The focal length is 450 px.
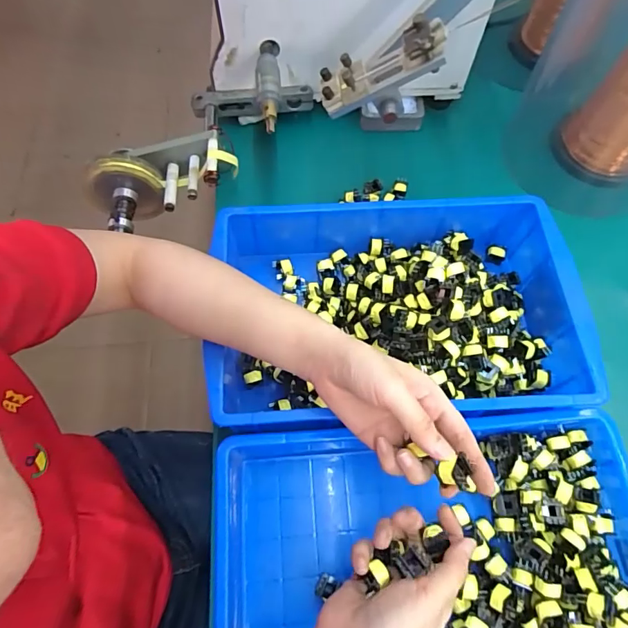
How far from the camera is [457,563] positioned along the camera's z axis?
0.31m

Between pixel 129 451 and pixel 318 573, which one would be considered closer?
pixel 318 573

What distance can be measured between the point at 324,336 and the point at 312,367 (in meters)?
0.03

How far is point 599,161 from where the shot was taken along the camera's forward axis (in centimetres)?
59.6

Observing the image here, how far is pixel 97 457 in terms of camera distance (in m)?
0.55

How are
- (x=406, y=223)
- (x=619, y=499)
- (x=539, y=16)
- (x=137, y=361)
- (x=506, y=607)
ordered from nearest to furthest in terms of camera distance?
(x=506, y=607) → (x=619, y=499) → (x=406, y=223) → (x=539, y=16) → (x=137, y=361)

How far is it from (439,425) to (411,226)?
0.884ft

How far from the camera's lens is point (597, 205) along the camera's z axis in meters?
0.60

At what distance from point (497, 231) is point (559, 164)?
180 millimetres

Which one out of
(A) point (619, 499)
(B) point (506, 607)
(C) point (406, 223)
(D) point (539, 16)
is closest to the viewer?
(B) point (506, 607)

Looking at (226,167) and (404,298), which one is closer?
(404,298)

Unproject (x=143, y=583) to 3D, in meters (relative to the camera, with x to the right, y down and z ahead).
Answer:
(-0.176, 0.278, 0.467)

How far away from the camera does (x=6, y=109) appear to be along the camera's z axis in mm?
1834

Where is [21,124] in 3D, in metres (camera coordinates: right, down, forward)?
(-1.201, -0.781, 1.863)

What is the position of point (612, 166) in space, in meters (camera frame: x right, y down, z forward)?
(0.391, -0.193, 0.593)

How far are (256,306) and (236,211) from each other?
15.2cm

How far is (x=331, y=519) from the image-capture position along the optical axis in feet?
1.43

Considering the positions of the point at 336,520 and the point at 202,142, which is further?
the point at 202,142

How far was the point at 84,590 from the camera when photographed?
0.42m

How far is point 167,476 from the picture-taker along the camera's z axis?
1.831ft

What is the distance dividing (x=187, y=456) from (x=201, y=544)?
10.5 centimetres

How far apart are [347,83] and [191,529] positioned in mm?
527

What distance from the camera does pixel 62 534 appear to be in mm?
324
